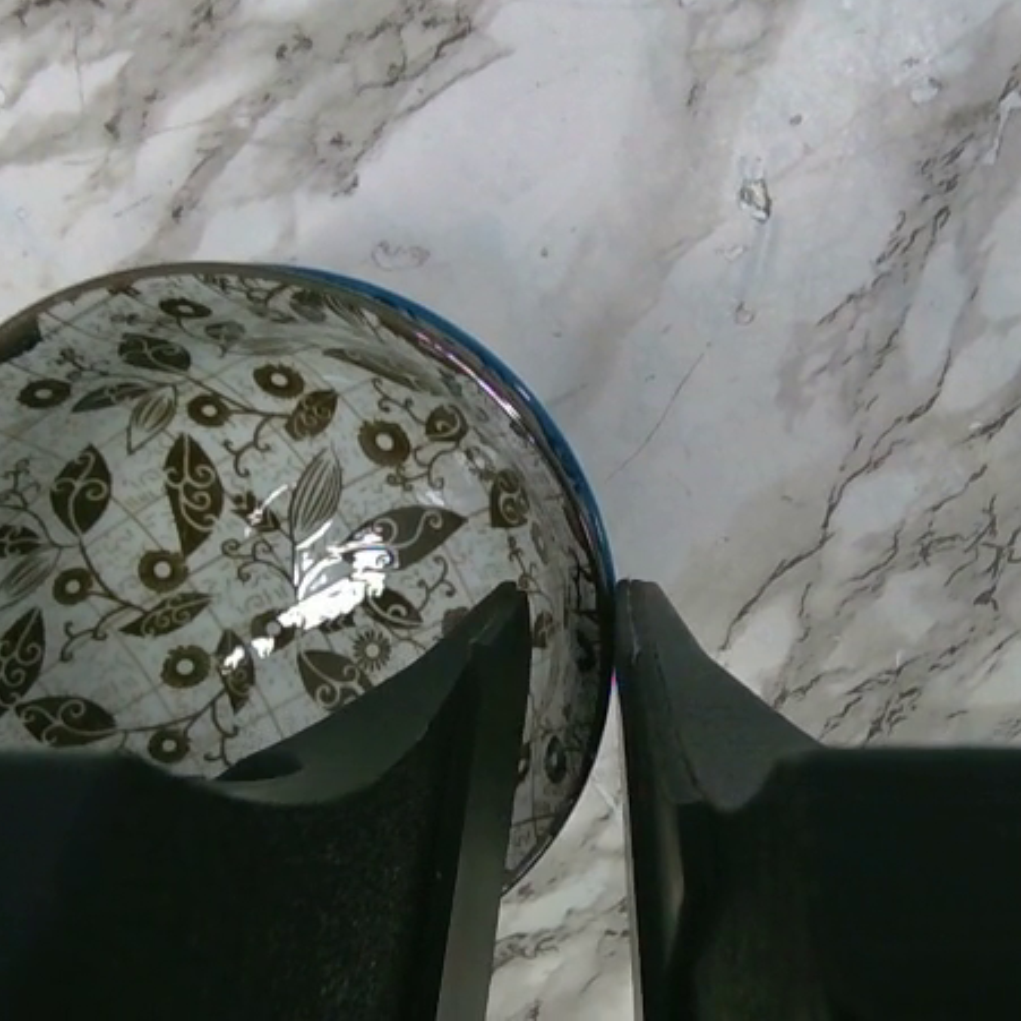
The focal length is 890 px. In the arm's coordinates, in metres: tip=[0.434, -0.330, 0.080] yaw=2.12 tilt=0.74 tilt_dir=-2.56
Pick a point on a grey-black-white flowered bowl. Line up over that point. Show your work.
Grey-black-white flowered bowl: at (200, 521)
Going straight down, the gripper lands at: (572, 599)
Gap right in the picture ≈ -0.078 m
Gap up in the picture ≈ 0.008 m
Picture right, in the arm's axes = (cos(yaw), sin(yaw)) = (cos(2.12), sin(2.12)) = (-0.522, 0.853)
Picture up, in the arm's axes = (-sin(yaw), cos(yaw)) = (-0.853, -0.522)
Move = gap right × picture right + gap up × picture up = -0.078 × (-0.522, 0.853) + 0.008 × (-0.853, -0.522) = (0.034, -0.071) m
Target = tip + move = (0.434, -0.330) + (0.034, -0.071) = (0.468, -0.401) m
Distance to move = √(0.034² + (-0.071)²) = 0.079 m
Already lined up (within 0.02 m)? 0.079 ≥ 0.02, so no
